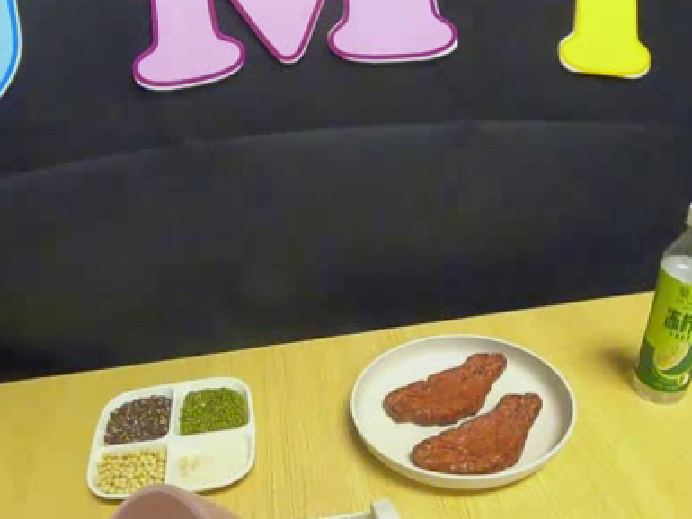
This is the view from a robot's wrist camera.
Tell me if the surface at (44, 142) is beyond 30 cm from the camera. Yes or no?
Yes.
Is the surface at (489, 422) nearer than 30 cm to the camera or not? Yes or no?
No.
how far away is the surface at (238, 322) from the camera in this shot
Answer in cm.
67.9 cm.
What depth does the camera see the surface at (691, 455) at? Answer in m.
0.439 m.
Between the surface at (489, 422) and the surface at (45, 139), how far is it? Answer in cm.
52.8 cm.
